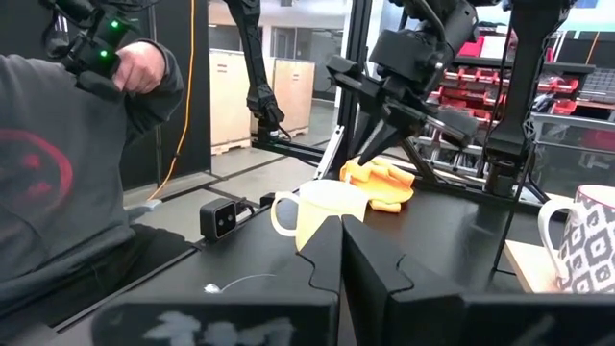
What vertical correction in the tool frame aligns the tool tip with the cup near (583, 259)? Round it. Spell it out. down: twelve centimetres
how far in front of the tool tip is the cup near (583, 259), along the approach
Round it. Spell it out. fifteen centimetres
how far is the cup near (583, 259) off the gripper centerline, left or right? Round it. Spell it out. right: twenty-five centimetres
